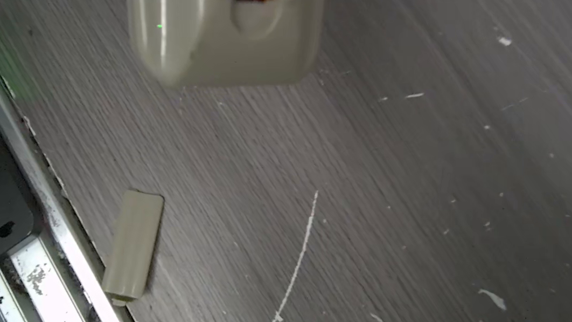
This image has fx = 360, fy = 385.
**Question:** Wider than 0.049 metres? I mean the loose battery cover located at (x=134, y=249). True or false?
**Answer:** false

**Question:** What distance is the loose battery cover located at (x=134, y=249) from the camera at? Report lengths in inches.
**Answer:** 8.3 inches

